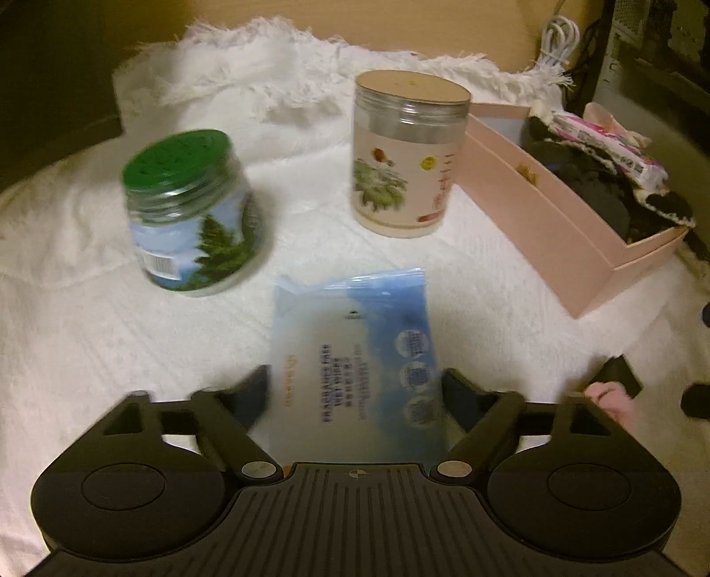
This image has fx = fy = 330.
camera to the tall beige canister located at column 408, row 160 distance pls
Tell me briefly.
Looks like 184 millimetres.
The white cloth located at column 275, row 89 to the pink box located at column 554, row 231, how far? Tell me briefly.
They're about 254 millimetres apart.
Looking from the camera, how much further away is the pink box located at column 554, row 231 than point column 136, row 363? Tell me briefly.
By about 33 millimetres.
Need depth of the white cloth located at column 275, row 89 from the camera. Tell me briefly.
That's 251 millimetres.
